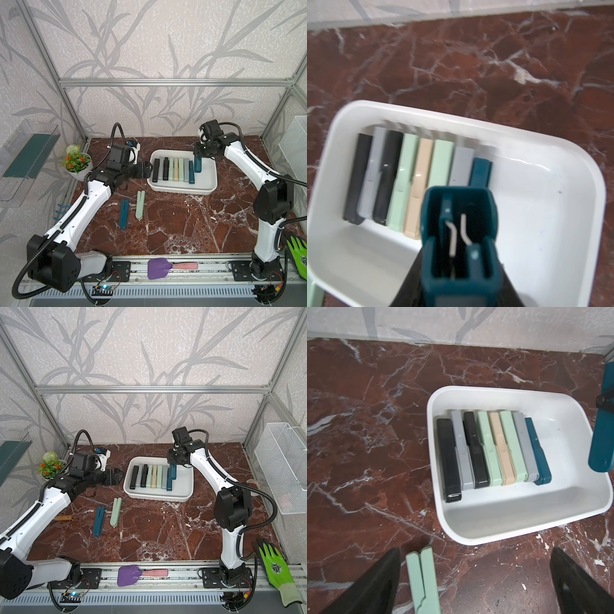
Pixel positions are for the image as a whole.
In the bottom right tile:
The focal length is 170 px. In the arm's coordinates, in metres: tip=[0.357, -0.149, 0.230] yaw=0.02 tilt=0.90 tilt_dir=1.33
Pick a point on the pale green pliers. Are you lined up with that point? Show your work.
Pale green pliers: at (431, 583)
Where the gripper would land if lowered straight down: (435, 543)
Gap right in the image ≈ -0.004 m
Gap up in the image ≈ -0.049 m
Image right, in the arm's axes = (cos(yaw), sin(yaw)) = (cos(0.02), sin(0.02)) = (1.000, 0.020)
Image up, in the arm's axes = (-sin(yaw), cos(yaw)) = (-0.020, 1.000)
Move = gap right · image right + gap up · image up = -0.004 · (1.000, 0.020) + (-0.049) · (-0.020, 1.000) = (-0.003, -0.049) m
New position = tip + move = (0.357, -0.149) + (-0.003, -0.049) = (0.354, -0.198) m
Distance to move = √((-0.003)² + (-0.049)²) = 0.049 m
Lined up (within 0.02 m)? 0.049 ≥ 0.02, so no
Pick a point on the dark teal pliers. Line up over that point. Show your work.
Dark teal pliers: at (608, 423)
Where the gripper would land if lowered straight down: (435, 543)
Gap right in the image ≈ 0.207 m
Gap up in the image ≈ 0.144 m
Image right, in the arm's axes = (cos(yaw), sin(yaw)) = (cos(0.02), sin(0.02)) = (1.000, 0.020)
Image up, in the arm's axes = (-sin(yaw), cos(yaw)) = (-0.020, 1.000)
Move = gap right · image right + gap up · image up = 0.207 · (1.000, 0.020) + 0.144 · (-0.020, 1.000) = (0.204, 0.148) m
New position = tip + move = (0.357, -0.149) + (0.204, 0.148) = (0.561, -0.001) m
Distance to move = √(0.204² + 0.148²) = 0.252 m
Lined up already (within 0.02 m)? 0.252 ≥ 0.02, so no
